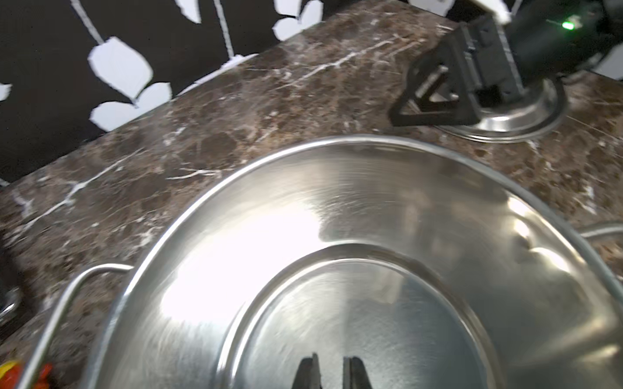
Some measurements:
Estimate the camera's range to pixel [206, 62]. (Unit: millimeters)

612 mm

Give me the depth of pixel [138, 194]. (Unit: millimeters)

437 mm

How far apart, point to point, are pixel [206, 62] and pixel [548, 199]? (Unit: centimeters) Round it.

62 cm

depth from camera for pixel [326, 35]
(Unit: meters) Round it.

0.65 m

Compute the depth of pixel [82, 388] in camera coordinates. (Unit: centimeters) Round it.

14 cm

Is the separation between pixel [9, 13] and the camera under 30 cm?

nope

